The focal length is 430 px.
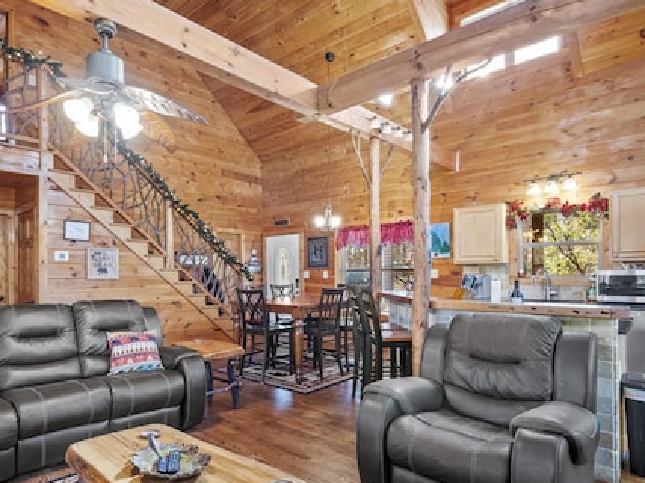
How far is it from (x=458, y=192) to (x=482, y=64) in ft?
11.1

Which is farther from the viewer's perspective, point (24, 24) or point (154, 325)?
point (24, 24)

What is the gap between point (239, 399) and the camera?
161 inches

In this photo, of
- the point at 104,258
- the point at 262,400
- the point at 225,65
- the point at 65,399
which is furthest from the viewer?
the point at 104,258

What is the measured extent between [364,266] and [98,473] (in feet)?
21.2

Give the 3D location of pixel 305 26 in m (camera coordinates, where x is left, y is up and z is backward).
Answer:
(0.30, 3.19, -6.67)

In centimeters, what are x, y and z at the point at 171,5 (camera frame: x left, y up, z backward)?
(242, 371, -681)

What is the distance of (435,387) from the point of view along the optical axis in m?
2.74

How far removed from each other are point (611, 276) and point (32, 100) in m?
7.54

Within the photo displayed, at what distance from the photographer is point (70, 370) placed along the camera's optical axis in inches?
122

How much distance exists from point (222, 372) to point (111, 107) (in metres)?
3.35

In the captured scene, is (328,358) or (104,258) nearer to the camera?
(104,258)

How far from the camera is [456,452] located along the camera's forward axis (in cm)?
207

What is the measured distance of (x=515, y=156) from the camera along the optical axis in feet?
20.9

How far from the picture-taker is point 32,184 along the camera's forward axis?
15.7 feet

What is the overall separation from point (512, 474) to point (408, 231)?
213 inches

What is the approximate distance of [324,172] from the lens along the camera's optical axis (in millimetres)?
8401

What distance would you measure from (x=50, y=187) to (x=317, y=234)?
15.9 feet

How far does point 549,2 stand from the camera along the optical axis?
318 cm

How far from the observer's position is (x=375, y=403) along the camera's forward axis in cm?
239

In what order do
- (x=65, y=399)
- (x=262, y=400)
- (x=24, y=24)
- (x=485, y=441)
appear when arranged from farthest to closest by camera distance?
(x=24, y=24)
(x=262, y=400)
(x=65, y=399)
(x=485, y=441)

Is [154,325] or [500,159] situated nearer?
[154,325]

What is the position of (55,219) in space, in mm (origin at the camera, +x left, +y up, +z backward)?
(3141, 252, -4711)
